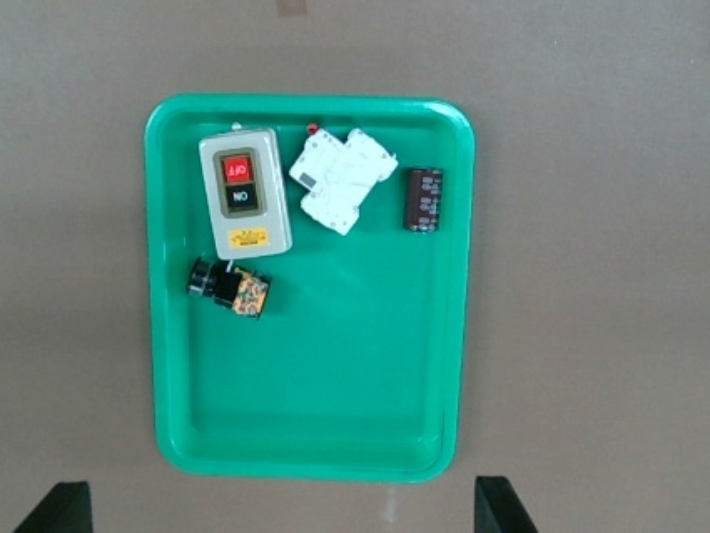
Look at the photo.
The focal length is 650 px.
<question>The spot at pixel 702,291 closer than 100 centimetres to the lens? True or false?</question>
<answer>True</answer>
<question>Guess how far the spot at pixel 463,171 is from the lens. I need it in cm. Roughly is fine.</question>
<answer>Approximately 52 centimetres</answer>
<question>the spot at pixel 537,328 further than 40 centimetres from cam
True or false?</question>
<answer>True</answer>
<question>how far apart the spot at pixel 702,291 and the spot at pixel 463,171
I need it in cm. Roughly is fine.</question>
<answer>Approximately 24 centimetres</answer>
